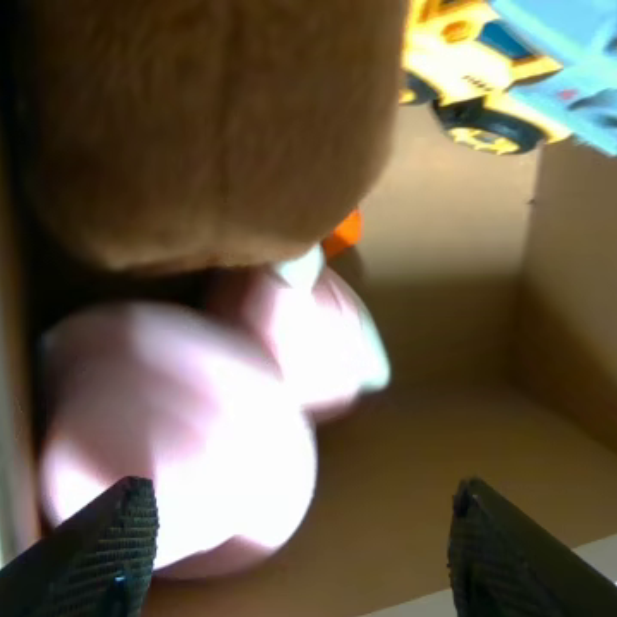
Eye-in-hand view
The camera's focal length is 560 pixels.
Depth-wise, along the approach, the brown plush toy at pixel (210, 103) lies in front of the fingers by 0.9 inches.
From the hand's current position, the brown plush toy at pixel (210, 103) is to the left.
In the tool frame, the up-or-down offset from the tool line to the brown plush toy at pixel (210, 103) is 2.5 inches up.
